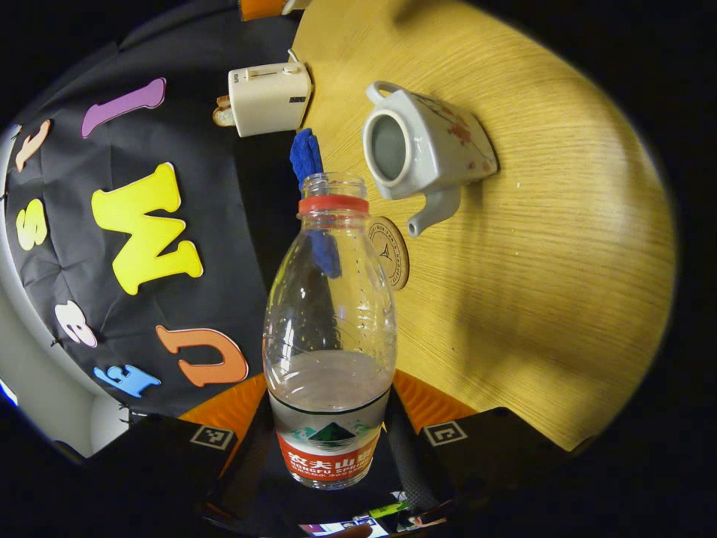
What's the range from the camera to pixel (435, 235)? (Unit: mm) Looks like 210 mm.
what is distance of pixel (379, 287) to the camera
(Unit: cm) 8.8 cm, roughly.
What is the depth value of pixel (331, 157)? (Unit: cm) I'd estimate 37.4 cm.
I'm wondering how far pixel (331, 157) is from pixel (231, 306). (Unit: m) Roughly 0.470 m.
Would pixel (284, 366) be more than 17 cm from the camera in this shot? no
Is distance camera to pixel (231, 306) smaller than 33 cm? no
